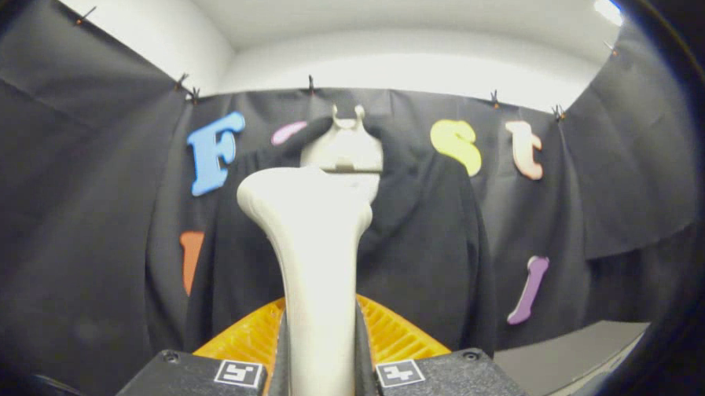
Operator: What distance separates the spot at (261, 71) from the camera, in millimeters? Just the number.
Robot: 1455
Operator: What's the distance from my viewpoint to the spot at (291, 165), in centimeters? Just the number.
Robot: 35.4
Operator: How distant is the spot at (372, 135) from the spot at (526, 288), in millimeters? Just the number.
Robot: 798
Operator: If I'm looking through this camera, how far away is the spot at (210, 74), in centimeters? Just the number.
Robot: 138.9
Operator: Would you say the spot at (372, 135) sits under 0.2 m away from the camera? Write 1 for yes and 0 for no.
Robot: 0
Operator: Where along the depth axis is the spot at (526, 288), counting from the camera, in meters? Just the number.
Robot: 0.664
